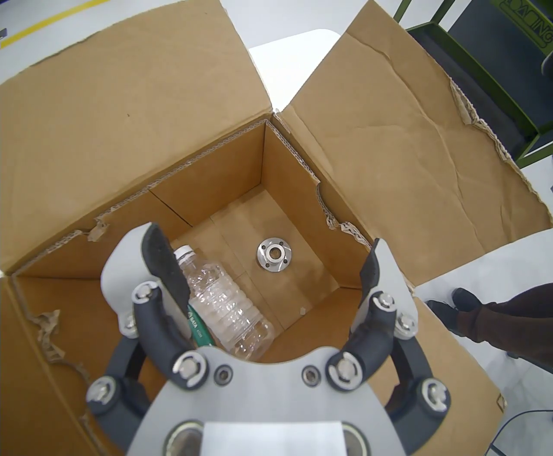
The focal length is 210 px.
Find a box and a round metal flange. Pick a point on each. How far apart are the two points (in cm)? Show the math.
Box: pixel (388, 142), depth ≈ 18.2 cm
Round metal flange: pixel (274, 254), depth ≈ 34.2 cm
Offset across the image ≈ 15.6 cm
Depth offset = 34.2 − 18.2 = 16.0 cm
Total distance = √(offset across the image² + depth offset²) = √(15.6² + 16.0²) = 22.3 cm
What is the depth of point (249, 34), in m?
1.281
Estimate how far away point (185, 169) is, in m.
0.213
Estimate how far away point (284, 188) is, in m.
0.300
